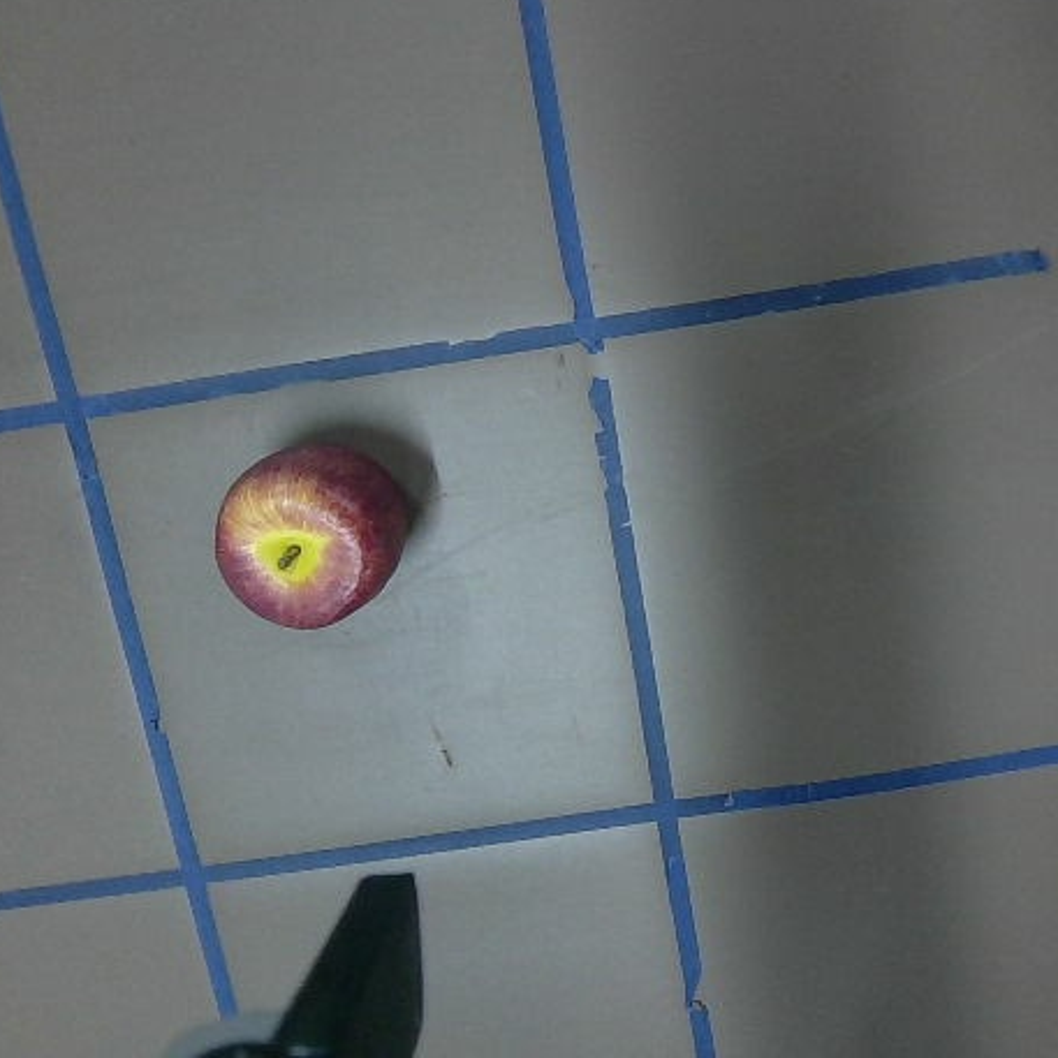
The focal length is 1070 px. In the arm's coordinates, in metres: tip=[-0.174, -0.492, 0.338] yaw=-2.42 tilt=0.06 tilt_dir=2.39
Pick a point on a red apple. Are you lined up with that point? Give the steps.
Red apple: pixel (311, 533)
Spot straight below the gripper: (684, 506)
Gap right in the picture ≈ -0.154 m
Gap up in the picture ≈ 0.004 m
Picture right, in the arm's axes = (cos(yaw), sin(yaw)) = (cos(-2.42), sin(-2.42)) = (-0.751, -0.661)
Picture up, in the arm's axes = (-sin(yaw), cos(yaw)) = (0.661, -0.751)
Move = gap right × picture right + gap up × picture up = -0.154 × (-0.751, -0.661) + 0.004 × (0.661, -0.751) = (0.118, 0.099) m
Goal = tip + move = (-0.174, -0.492) + (0.118, 0.099) = (-0.056, -0.393) m
Distance to move = √(0.118² + 0.099²) = 0.154 m
Lined up (within 0.02 m)? 0.154 ≥ 0.02, so no
